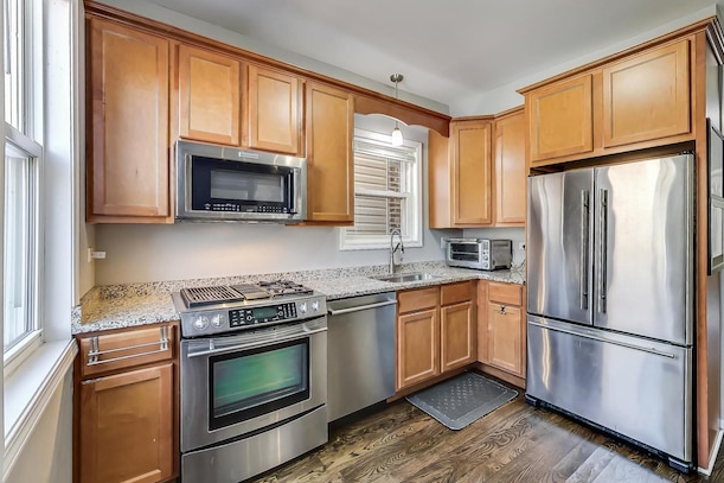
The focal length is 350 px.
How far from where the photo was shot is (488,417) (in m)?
2.56

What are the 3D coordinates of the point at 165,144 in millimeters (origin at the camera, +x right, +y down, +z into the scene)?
(-1142, -565, 2026)

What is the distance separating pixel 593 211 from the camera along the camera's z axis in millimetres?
2325

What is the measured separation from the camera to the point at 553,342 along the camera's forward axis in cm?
258

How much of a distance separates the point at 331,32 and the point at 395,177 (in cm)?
155

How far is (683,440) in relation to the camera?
1977 mm

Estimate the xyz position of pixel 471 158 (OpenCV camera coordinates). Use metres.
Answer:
(1.11, -0.84, 3.52)

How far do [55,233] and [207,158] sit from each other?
0.81m

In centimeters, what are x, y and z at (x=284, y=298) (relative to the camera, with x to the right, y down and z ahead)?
(-46, 34, 209)

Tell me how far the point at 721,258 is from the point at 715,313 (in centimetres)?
37

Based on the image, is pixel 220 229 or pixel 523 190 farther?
pixel 523 190

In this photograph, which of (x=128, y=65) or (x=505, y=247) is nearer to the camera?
(x=128, y=65)

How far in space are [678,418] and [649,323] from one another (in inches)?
21.2

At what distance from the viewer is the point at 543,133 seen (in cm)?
268

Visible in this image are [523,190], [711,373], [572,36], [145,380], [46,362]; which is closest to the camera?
[46,362]

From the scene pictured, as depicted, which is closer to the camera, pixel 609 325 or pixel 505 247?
pixel 609 325

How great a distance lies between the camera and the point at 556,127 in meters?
2.60

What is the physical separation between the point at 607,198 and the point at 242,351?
8.03ft

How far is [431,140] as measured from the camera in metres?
3.75

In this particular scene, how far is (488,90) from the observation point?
12.1ft

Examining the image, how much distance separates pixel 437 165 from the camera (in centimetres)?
371

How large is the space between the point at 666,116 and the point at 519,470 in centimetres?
226

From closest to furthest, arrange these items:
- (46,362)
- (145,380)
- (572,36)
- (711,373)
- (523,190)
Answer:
(46,362) < (145,380) < (711,373) < (572,36) < (523,190)
